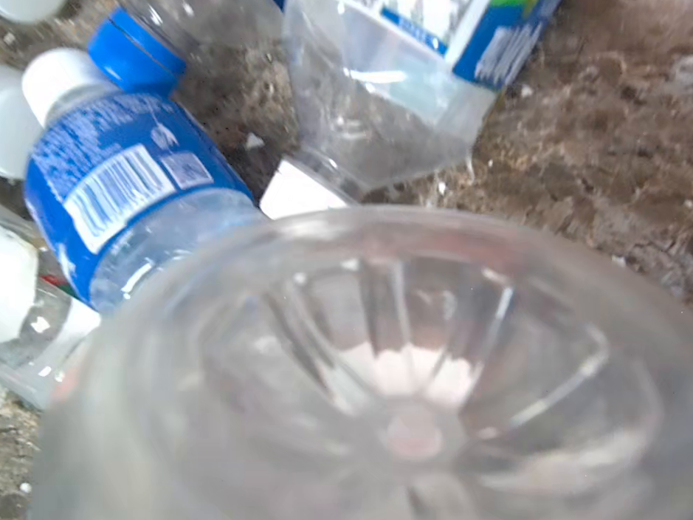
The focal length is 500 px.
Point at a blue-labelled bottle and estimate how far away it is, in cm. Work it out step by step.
Position in the image: (133, 192)
Endpoints: (29, 210), (189, 116)
Span in pixels = √((189 − 29)² + (210 − 116)²) = 186 px
Physical span ≈ 5.8 cm
Depth = focal length × physical span / span in pixels = 500 × 5.8 / 186 = 15.6 cm
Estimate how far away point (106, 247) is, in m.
0.146
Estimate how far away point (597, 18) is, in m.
0.180
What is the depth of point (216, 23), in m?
0.182
